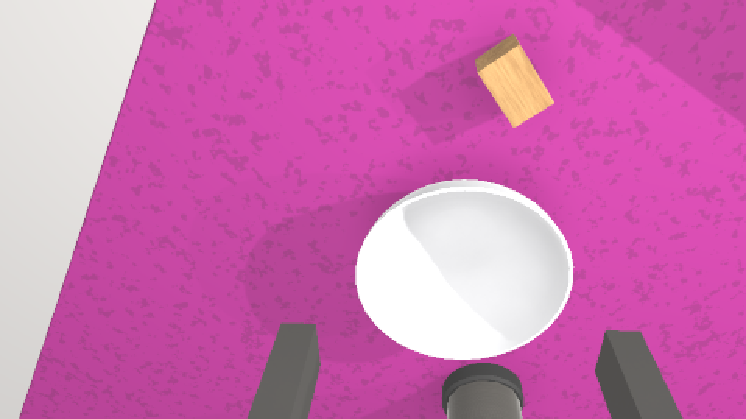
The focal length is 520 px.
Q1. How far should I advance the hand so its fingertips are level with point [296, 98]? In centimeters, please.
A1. 30.2 centimeters

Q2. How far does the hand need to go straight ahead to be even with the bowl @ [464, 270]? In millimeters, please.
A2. 295 millimeters

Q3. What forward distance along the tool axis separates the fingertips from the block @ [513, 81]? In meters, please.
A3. 0.265 meters

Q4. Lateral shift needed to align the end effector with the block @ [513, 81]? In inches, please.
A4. Right 2.0 inches

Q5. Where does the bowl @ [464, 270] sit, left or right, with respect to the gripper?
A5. Right

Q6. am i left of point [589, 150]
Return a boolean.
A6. True

